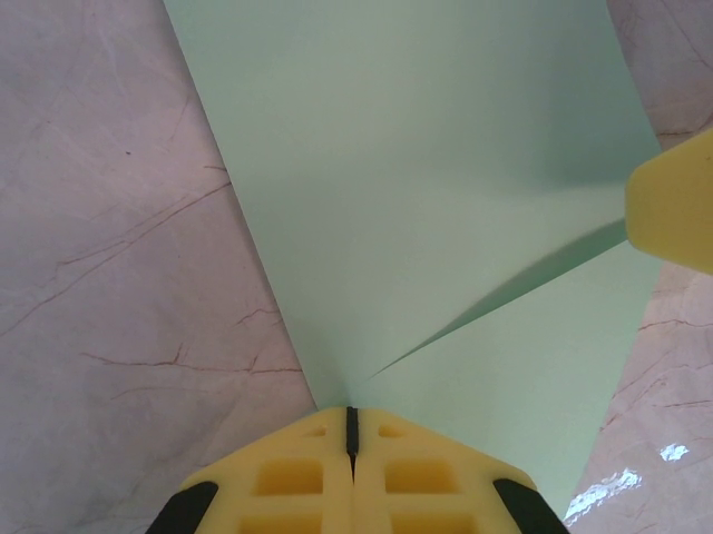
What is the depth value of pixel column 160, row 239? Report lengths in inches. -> 3 in.
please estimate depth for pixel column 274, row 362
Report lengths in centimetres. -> 9 cm.
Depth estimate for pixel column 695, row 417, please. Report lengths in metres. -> 0.12 m.
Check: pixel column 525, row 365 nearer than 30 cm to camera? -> Yes.
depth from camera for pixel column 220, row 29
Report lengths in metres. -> 0.08 m.
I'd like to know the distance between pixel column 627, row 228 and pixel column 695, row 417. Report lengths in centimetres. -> 8 cm.
